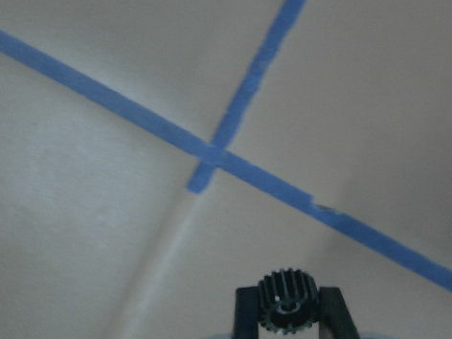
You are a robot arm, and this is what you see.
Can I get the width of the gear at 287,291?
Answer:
1.9 centimeters
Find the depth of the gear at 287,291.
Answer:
14.7 centimeters
